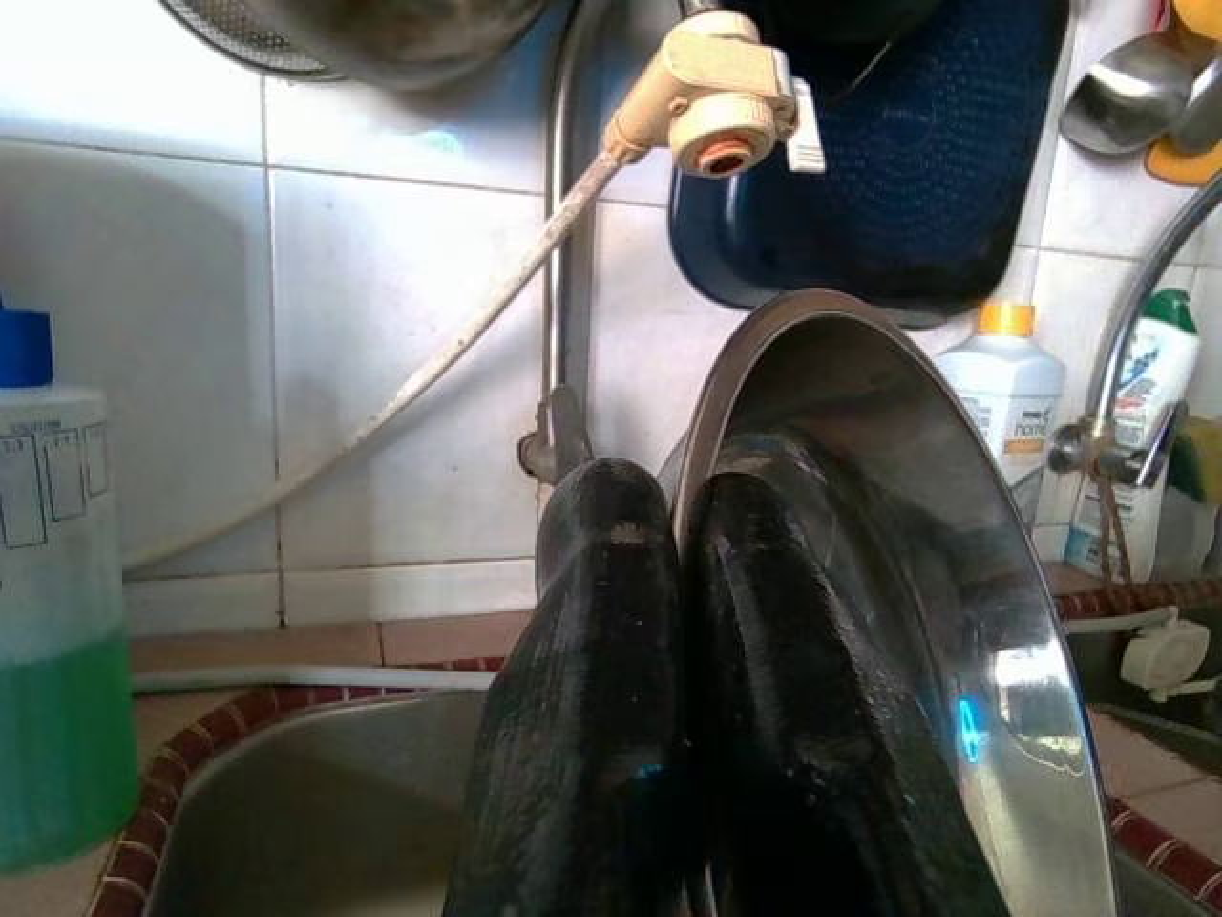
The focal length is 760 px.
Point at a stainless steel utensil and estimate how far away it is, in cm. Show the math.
Pixel: (1131, 96)
Opposite edges: (1100, 59), (1154, 140)
Span in pixels = √((1154 − 1100)² + (140 − 59)²) = 97 px
True span ≈ 7.6 cm
Depth = focal length × true span / span in pixels = 760 × 7.6 / 97 = 59.5 cm
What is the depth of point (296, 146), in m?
0.423
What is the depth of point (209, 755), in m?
0.356
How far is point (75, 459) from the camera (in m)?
0.260
